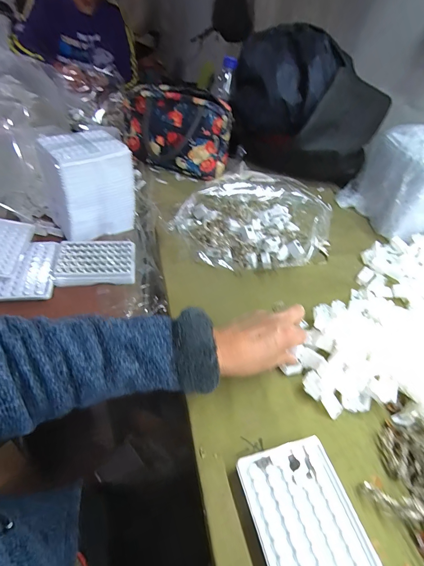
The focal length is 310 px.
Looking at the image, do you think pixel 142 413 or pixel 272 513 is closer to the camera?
pixel 272 513

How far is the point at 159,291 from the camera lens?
518 mm

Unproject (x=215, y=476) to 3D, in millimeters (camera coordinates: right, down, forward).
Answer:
(3, 193, 308)

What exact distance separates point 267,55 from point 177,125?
0.23 meters

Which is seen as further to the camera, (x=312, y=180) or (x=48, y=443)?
(x=48, y=443)

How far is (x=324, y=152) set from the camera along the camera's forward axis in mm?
708

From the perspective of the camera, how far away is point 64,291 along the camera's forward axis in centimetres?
50.3

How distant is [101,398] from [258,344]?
17.1 cm

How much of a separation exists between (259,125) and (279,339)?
55.0 centimetres

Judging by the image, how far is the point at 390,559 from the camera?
0.28m

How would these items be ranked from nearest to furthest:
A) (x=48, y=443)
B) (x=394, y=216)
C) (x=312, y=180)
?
(x=394, y=216), (x=312, y=180), (x=48, y=443)

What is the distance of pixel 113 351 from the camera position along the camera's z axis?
0.31 metres

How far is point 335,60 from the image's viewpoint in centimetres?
62.9

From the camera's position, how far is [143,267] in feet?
1.77

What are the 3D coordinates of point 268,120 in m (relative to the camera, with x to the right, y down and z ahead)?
(0.124, -0.358, 0.679)

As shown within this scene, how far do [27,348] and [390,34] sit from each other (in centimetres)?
122.4

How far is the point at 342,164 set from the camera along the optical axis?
76.2 centimetres

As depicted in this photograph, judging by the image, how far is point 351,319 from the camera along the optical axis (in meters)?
0.44

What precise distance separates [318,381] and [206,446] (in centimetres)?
15.2

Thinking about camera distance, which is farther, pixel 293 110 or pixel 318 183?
pixel 318 183

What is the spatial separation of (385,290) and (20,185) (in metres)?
0.72

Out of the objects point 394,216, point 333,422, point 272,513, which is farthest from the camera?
point 394,216

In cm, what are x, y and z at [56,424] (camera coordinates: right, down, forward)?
(-48.4, 44.0, 96.1)
